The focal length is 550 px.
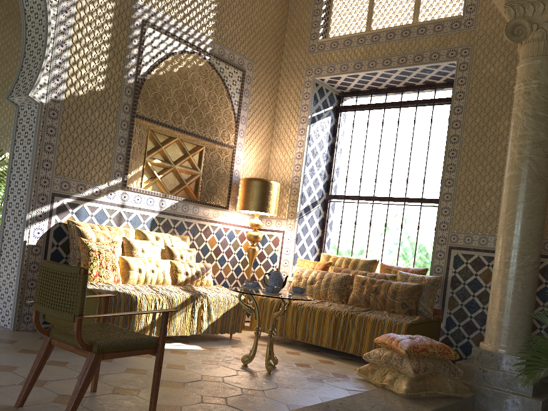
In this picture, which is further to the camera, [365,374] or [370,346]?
[370,346]

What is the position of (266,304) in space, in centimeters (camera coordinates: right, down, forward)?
(-13, 170, 935)

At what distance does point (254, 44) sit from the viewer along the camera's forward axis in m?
11.0

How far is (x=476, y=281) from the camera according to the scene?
8614 mm

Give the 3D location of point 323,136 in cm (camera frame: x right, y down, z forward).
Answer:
(101, -139, 1147)

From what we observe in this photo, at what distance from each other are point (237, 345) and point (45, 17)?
5379mm

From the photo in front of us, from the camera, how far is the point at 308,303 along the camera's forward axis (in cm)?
896

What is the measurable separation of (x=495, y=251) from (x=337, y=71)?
15.6 ft

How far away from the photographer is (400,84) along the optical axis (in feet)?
35.6

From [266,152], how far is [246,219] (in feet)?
4.79

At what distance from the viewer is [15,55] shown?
12.4 m

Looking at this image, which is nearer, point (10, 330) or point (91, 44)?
point (10, 330)

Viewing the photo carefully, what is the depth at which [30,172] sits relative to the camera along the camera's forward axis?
7.45 meters

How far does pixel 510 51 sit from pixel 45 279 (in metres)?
7.68

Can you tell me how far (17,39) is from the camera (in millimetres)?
12402

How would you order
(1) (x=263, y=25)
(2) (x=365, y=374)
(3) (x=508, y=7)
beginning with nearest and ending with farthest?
(2) (x=365, y=374), (3) (x=508, y=7), (1) (x=263, y=25)

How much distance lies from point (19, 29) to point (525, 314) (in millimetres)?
11613

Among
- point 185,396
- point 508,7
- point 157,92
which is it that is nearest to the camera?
point 185,396

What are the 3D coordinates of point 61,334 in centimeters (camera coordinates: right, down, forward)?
(-173, 105, 439)

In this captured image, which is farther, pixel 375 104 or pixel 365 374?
pixel 375 104

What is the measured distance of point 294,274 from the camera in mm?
9790

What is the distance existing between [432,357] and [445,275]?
248 cm

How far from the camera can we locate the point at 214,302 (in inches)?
332
